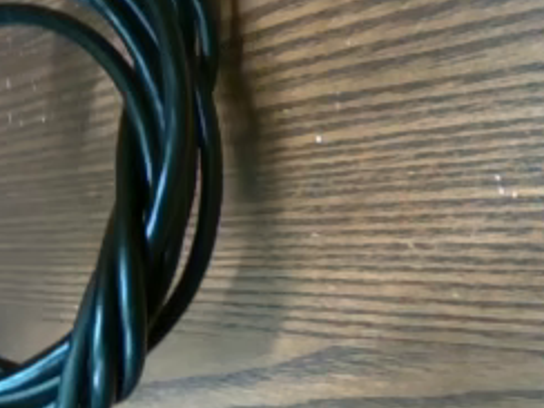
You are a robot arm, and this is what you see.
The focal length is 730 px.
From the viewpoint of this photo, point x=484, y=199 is five inches away.
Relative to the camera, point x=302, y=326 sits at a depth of seven inches.
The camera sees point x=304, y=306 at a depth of seven inches.
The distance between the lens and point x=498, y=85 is five inches.
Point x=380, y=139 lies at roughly six inches from the camera.
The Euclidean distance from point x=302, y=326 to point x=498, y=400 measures two inches.
